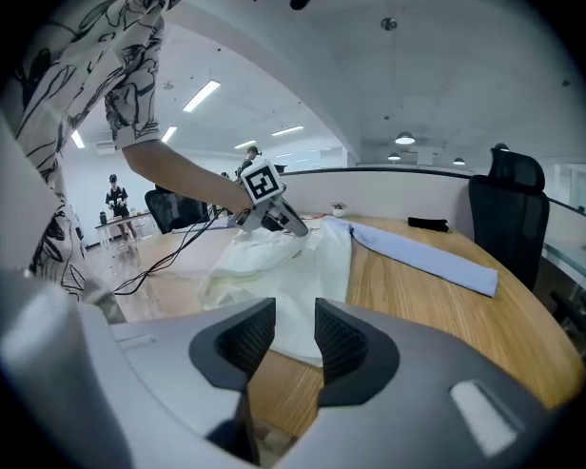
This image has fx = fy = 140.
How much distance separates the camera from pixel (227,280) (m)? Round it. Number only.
0.24

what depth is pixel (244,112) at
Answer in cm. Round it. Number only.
370

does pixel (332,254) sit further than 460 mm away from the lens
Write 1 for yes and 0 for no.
0

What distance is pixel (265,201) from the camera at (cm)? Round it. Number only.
27

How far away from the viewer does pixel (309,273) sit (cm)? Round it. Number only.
26

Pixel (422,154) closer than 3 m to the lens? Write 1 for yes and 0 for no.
0

